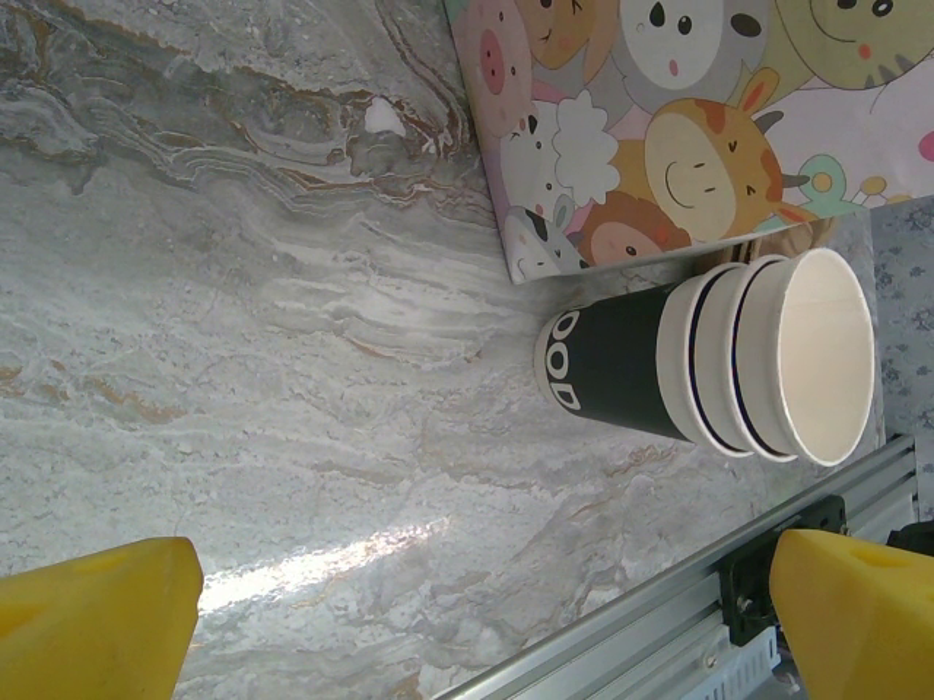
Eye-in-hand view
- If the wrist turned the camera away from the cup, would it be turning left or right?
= left
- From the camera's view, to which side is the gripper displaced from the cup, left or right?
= left
